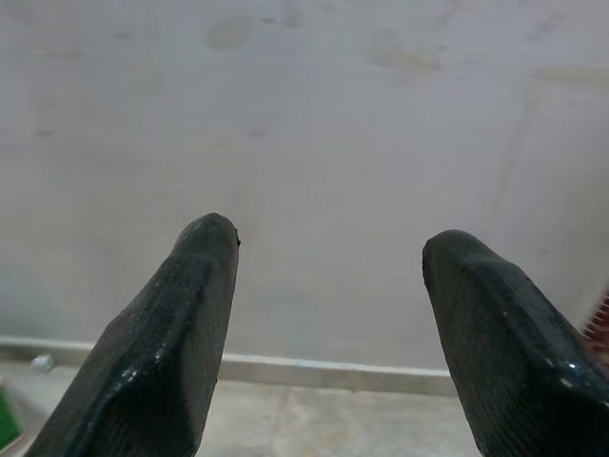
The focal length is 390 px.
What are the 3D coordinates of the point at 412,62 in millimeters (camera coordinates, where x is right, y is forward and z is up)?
(174, 618, 257)

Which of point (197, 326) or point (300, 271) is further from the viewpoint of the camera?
point (300, 271)

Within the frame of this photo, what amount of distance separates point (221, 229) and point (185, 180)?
726 mm

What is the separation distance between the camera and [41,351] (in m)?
1.009

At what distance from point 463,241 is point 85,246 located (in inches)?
35.52

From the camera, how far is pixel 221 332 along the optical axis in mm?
83

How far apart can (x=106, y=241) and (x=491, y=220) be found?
0.799 meters

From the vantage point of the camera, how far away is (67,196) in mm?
789

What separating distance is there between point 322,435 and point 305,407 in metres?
0.078

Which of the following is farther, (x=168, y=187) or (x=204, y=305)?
(x=168, y=187)

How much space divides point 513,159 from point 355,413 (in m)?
0.679

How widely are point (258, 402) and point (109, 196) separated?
0.598 m

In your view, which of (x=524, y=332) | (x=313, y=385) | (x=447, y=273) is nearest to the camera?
(x=524, y=332)

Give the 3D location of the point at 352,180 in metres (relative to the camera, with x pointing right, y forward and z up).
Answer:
(0.093, 0.742, 0.082)

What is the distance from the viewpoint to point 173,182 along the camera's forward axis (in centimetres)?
77.7

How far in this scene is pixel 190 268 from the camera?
2.80 inches

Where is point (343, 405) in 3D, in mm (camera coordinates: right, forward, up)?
(97, 961, -453)

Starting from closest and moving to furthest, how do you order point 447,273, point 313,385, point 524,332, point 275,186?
point 524,332 → point 447,273 → point 275,186 → point 313,385

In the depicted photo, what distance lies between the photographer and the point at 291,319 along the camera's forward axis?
35.58 inches

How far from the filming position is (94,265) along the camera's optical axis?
0.854 meters

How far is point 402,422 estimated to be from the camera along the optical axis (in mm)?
925

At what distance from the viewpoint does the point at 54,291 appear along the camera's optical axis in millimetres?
901

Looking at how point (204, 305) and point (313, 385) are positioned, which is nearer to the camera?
point (204, 305)
